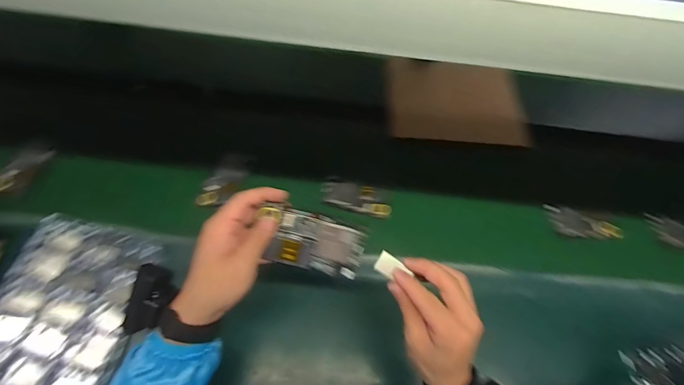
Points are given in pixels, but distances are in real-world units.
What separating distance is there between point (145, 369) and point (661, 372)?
0.731 m

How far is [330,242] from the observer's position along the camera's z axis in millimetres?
409

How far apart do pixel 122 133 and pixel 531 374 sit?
3.476 ft

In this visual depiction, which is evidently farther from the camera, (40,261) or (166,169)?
(166,169)

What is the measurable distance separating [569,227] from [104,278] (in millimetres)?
818

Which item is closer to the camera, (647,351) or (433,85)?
(647,351)

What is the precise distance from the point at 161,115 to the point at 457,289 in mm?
959

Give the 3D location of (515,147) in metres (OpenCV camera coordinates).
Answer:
(0.376, -0.097, 0.767)

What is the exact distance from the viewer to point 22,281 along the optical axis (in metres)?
0.549

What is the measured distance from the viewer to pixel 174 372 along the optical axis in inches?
14.53

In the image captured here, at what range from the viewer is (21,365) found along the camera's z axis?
49.6 centimetres

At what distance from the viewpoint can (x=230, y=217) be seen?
1.193ft

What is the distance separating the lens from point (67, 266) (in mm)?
565

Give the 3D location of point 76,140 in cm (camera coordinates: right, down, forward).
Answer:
(-62.9, -12.4, 83.8)

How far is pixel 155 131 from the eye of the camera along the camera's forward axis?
101.9cm

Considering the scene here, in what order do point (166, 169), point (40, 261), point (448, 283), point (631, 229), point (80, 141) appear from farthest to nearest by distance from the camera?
point (166, 169) > point (80, 141) > point (631, 229) > point (40, 261) > point (448, 283)

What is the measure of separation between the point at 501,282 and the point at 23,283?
0.774 meters

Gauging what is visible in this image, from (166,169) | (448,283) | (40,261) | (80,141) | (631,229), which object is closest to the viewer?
(448,283)

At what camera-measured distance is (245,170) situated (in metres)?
0.681

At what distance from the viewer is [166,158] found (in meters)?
1.089

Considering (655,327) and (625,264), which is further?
(625,264)

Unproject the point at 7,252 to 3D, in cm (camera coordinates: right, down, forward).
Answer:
(-53.0, 9.5, 56.0)

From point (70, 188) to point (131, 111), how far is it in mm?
244
